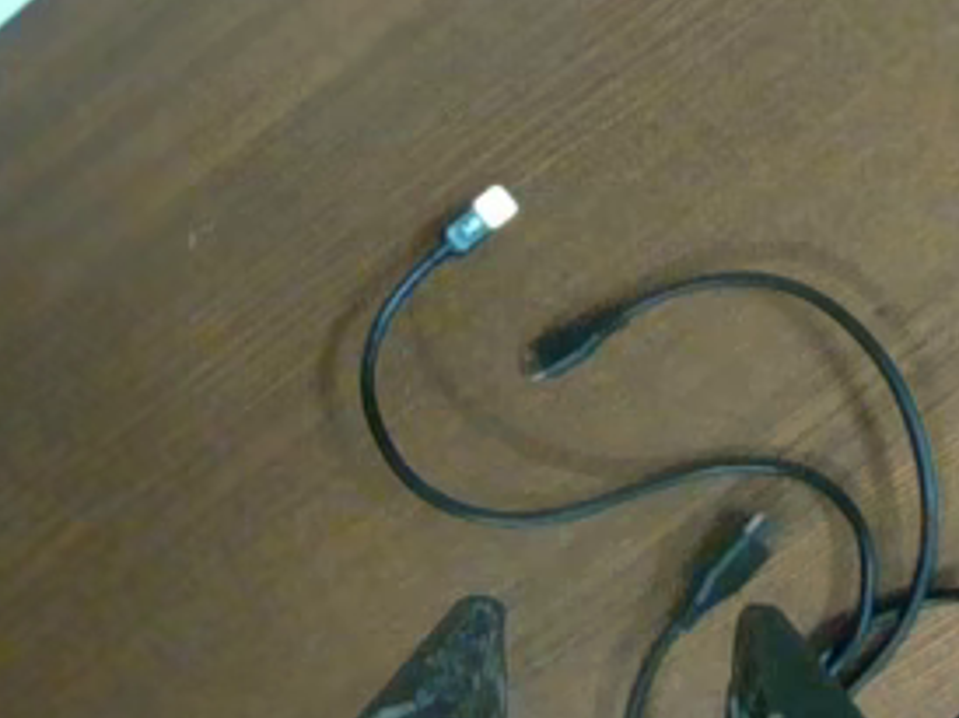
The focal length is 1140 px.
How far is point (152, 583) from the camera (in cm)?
49.9
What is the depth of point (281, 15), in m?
0.530
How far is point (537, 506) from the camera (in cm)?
45.4
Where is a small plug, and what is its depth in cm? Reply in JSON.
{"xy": [733, 565], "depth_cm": 41.9}
